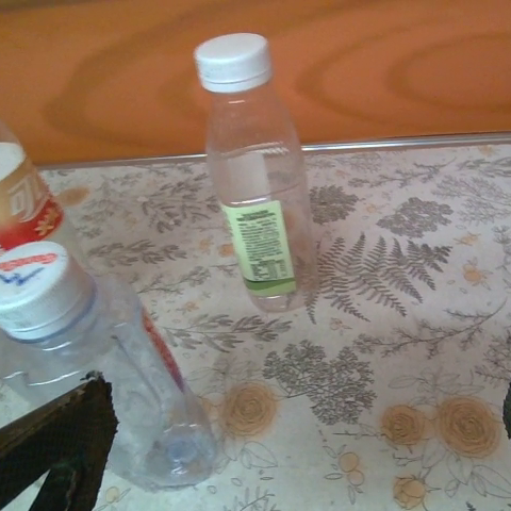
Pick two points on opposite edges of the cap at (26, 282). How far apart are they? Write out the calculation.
True size ≈ 3.5 cm
Opposite edges: (2, 254), (65, 327)
Size in pixels = √((65 - 2)² + (327 - 254)²) = 96 px
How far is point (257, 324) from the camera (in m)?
0.338
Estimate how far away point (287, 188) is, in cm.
25.7
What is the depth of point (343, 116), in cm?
52.0
